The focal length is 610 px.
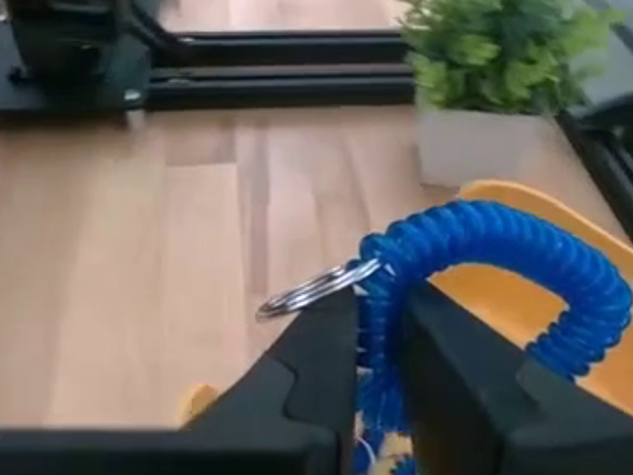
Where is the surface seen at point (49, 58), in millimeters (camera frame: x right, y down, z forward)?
(-174, -117, 386)

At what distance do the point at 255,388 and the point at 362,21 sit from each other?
512 millimetres

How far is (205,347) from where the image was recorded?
12.11 inches

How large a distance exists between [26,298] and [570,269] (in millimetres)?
292

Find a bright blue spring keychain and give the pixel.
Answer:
(533, 272)

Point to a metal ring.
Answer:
(315, 291)

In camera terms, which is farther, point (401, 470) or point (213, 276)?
point (213, 276)

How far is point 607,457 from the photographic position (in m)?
0.043

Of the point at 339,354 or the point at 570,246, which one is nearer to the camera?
the point at 339,354

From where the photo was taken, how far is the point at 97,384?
0.951ft

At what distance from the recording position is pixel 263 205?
0.375 metres

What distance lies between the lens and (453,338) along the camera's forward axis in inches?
3.12

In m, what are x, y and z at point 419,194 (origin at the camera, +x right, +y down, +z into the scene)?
(0.067, -0.028, 0.391)

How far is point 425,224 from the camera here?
4.11 inches

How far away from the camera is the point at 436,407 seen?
0.080 meters

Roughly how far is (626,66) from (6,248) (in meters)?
2.154

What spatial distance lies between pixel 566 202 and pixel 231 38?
0.273 meters

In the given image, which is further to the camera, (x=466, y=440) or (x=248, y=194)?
(x=248, y=194)

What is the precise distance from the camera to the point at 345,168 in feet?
1.321
